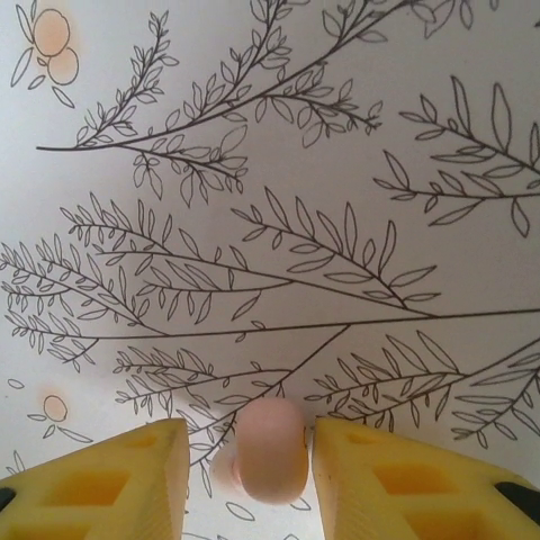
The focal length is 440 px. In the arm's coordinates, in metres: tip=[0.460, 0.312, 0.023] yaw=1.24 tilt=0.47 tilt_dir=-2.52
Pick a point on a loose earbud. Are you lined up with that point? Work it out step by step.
Loose earbud: at (271, 450)
Going straight down, the gripper lands at: (251, 437)
Gap right in the image ≈ 0.005 m
Gap up in the image ≈ -0.002 m
Image right, in the arm's axes = (cos(yaw), sin(yaw)) = (cos(1.24), sin(1.24)) = (0.325, 0.946)
Image up, in the arm's axes = (-sin(yaw), cos(yaw)) = (-0.946, 0.325)
Move = gap right × image right + gap up × image up = 0.005 × (0.325, 0.946) + (-0.002) × (-0.946, 0.325) = (0.004, 0.004) m
Target = tip + move = (0.460, 0.312) + (0.004, 0.004) = (0.464, 0.316) m
Distance to move = √(0.004² + 0.004²) = 0.006 m
Lined up (within 0.02 m)? 0.006 < 0.02, so yes
